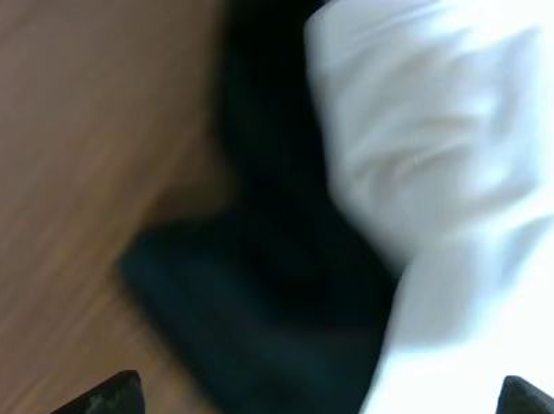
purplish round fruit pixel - Purplish round fruit not visible
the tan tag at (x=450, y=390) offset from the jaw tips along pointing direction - No tan tag visible
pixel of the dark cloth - (x=257, y=331)
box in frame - No
